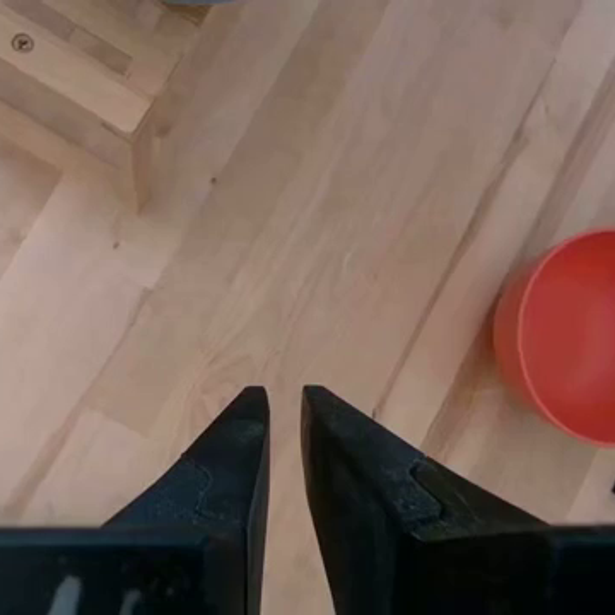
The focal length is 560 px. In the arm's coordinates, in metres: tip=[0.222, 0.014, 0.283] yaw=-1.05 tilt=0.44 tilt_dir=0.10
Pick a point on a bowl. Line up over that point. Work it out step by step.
Bowl: at (602, 327)
Spot straight below the gripper: (179, 362)
Offset right in the picture ≈ 0.331 m
Offset up in the picture ≈ 0.024 m
Picture right, in the arm's axes = (cos(yaw), sin(yaw)) = (cos(-1.05), sin(-1.05)) = (0.498, -0.867)
Picture up, in the arm's axes = (-sin(yaw), cos(yaw)) = (0.867, 0.498)
Move = offset right · picture right + offset up · picture up = 0.331 · (0.498, -0.867) + 0.024 · (0.867, 0.498) = (0.186, -0.275) m
Goal = tip + move = (0.222, 0.014) + (0.186, -0.275) = (0.408, -0.261) m
Distance to move = √(0.186² + (-0.275)²) = 0.332 m
Lined up before moving (within 0.02 m)? 0.332 ≥ 0.02, so no
